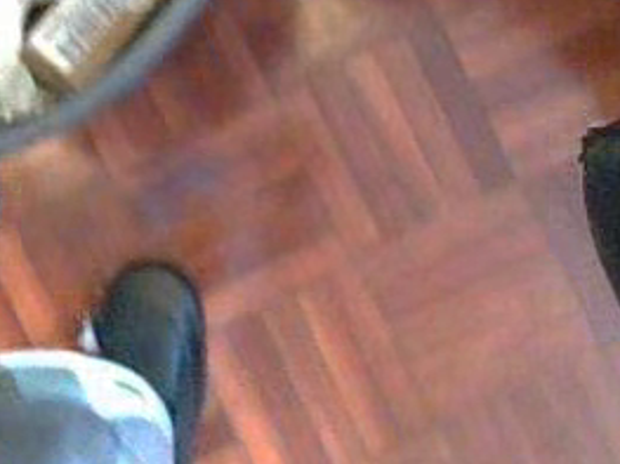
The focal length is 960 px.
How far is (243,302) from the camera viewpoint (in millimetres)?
660

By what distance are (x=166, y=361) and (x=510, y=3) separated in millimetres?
330

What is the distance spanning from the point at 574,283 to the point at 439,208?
0.106 metres

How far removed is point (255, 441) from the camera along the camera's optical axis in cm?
67.1

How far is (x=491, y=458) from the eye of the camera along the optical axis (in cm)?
67.2

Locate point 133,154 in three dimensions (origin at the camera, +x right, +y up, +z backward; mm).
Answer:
(-124, 54, -643)

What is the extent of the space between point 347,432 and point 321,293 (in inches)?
3.83

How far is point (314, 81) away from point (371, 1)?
6.8 centimetres

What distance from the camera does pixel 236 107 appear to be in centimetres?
64.0

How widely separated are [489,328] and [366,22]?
226mm

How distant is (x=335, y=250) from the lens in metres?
0.656

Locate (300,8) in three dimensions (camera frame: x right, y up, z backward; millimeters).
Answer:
(-8, 153, -631)

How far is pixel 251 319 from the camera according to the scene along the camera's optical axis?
0.661 m

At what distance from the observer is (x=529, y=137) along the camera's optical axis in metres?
0.645

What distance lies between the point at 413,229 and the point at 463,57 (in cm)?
12.3

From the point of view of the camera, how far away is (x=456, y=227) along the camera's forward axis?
0.652 m

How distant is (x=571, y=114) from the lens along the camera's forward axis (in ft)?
2.119

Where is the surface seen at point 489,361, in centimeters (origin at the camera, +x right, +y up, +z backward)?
(12.1, -8.7, -66.3)
